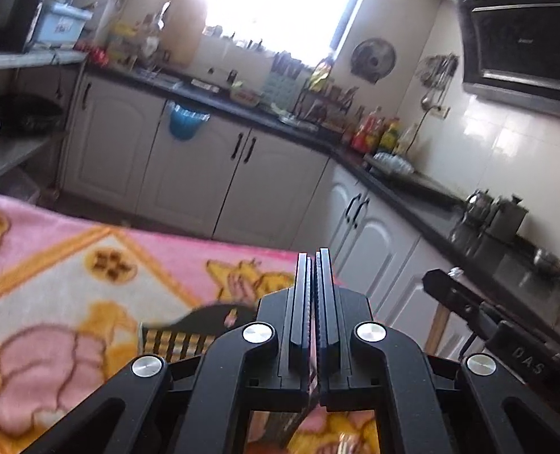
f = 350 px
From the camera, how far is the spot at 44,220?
The camera sees the spot at 44,220 at a depth of 53.5 cm.

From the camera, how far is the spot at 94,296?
The camera sees the spot at 94,296 at a depth of 45.4 cm.

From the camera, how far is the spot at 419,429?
The camera sees the spot at 419,429 at a depth of 5.1 cm.

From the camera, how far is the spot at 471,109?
The camera sees the spot at 471,109 at a depth of 153.4 cm.

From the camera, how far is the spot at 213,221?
The camera sees the spot at 213,221 at a depth of 171.5 cm.

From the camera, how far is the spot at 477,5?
The camera sees the spot at 477,5 at a depth of 116.7 cm.

